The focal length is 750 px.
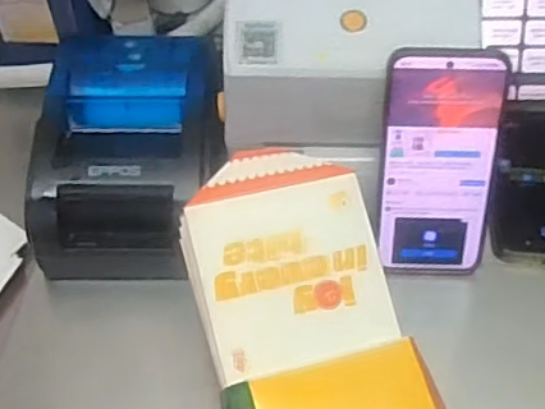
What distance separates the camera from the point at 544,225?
0.567m

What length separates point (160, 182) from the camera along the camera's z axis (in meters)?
0.519

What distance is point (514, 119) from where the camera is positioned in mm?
640

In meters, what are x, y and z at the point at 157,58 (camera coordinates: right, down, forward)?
(-0.085, -0.109, 0.569)

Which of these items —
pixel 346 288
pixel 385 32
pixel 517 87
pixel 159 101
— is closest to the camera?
pixel 346 288

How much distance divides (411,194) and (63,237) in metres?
0.242

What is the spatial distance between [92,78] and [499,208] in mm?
321

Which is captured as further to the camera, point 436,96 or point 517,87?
point 517,87

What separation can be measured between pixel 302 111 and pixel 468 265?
16.3cm

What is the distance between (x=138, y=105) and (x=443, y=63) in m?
0.223

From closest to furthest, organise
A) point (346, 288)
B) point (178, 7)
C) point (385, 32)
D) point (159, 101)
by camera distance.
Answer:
point (346, 288), point (385, 32), point (159, 101), point (178, 7)

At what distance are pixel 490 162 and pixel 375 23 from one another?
0.119m

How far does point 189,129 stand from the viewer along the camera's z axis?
20.73 inches

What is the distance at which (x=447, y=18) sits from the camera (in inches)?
19.32

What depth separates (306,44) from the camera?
49.1 centimetres

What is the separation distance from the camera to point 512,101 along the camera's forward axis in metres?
0.654

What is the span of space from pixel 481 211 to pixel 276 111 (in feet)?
0.514

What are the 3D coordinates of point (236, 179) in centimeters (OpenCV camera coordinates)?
(-2.2, -1.5, 45.4)

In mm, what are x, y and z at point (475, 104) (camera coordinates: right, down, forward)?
(129, -64, 474)

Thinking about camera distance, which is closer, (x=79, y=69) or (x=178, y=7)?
(x=79, y=69)

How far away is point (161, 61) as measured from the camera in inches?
22.37

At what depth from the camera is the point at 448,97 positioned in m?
0.473

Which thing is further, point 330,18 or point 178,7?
point 178,7
